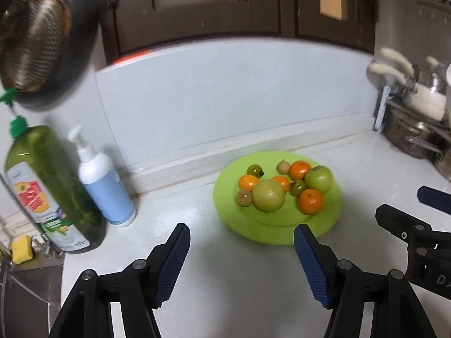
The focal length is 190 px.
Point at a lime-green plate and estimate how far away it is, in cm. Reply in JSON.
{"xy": [333, 212], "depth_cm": 27.3}
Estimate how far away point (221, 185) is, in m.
0.332
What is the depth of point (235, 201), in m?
0.310
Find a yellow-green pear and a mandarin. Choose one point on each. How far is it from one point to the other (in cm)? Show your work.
Yellow-green pear: at (268, 195), depth ≈ 27.9 cm
Mandarin: at (311, 202), depth ≈ 27.3 cm
Difference in the image plane ≈ 6.5 cm
Depth difference = 27.9 - 27.3 = 0.6 cm
Straight-line distance = √(difference in the image plane² + depth difference²) = √(6.5² + 0.6²) = 6.5 cm
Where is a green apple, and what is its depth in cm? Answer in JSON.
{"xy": [318, 178], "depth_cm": 29.3}
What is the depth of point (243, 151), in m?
0.391
